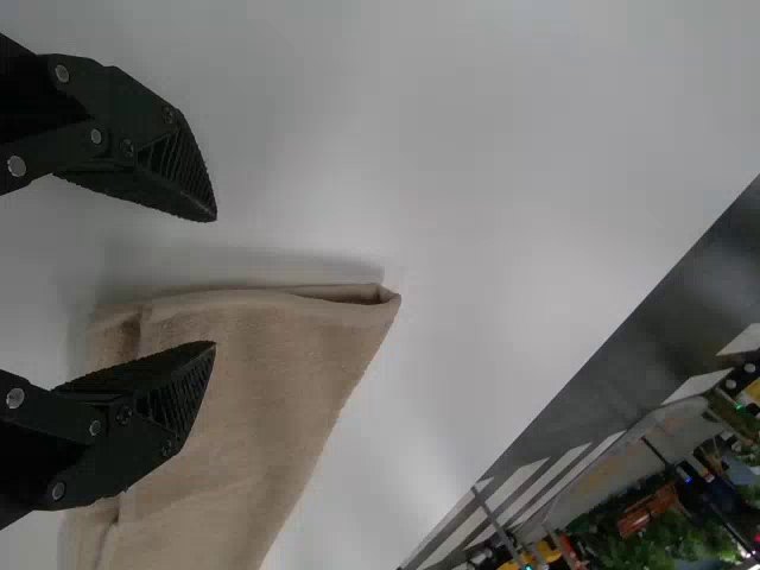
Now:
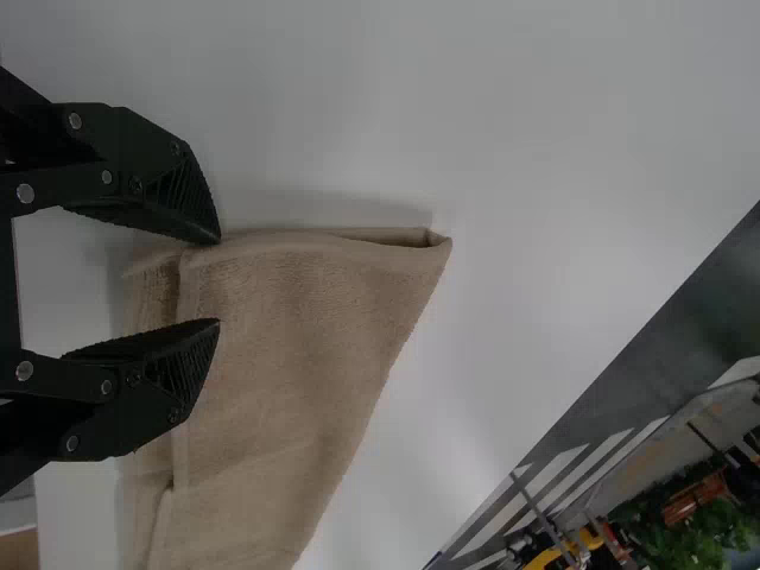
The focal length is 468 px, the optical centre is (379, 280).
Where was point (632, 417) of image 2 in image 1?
[590, 431]
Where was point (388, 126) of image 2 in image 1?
[343, 191]
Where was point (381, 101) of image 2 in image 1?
[337, 171]
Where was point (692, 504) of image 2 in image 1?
[646, 516]
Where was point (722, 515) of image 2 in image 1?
[673, 527]
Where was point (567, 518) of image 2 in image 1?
[526, 531]
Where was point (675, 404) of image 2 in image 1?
[630, 419]
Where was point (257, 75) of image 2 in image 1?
[219, 151]
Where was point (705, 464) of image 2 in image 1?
[658, 477]
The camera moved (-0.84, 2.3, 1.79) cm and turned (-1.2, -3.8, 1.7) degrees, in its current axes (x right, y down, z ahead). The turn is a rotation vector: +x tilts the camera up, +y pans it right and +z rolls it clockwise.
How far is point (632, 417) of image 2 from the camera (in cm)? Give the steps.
Match in image 1: (590, 431)
Lens distortion: small
Without the rotation = (590, 431) rotated by (1.2, 3.8, -1.7) degrees = (631, 418)
Parallax in x = 631 − 632 = -1 px, too small to triangulate
Estimated depth ≈ 485.7 cm
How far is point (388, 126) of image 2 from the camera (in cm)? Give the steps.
Match in image 1: (343, 191)
Lens distortion: small
Without the rotation = (343, 191) rotated by (1.2, 3.8, -1.7) degrees = (371, 182)
Parallax in y = 182 − 126 = 56 px
Pixels from centre = 182 − 280 = -98 px
Depth = (focal length × move down − pixels from centre × move ahead) / parallax = (468 × 2.3 − (-98) × 1.79) / 56 = (1076.4 − (-175.42)) / 56 = 1251.82 / 56 = 22.4 cm
